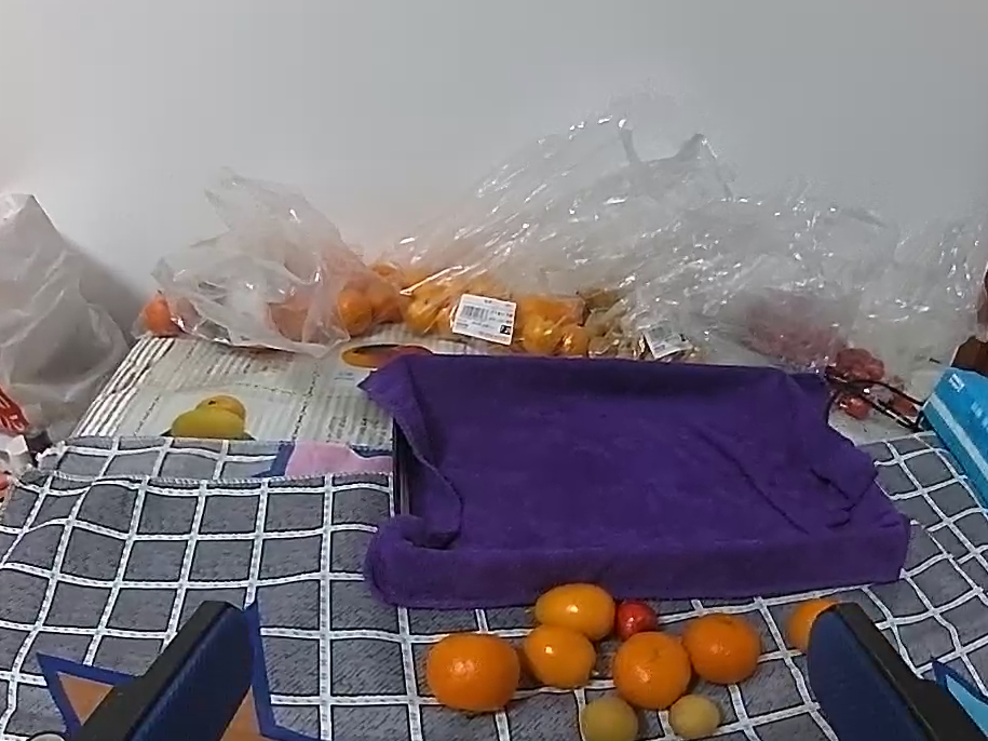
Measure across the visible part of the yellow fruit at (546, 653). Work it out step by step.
Real span ≈ 3.7 cm
Endpoints: (520, 647), (594, 665)
Span in the image = √((594 - 520)² + (665 - 647)²) = 76 px
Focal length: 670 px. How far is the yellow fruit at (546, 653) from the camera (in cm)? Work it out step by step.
Depth = focal length · real span / span in the image = 670 · 3.7 / 76 = 32.6 cm
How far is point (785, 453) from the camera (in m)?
0.504
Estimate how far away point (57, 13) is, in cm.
43.6
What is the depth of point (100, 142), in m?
0.525
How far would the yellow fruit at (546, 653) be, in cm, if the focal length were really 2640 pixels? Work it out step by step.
Depth = focal length · real span / span in the image = 2640 · 3.7 / 76 = 128.5 cm
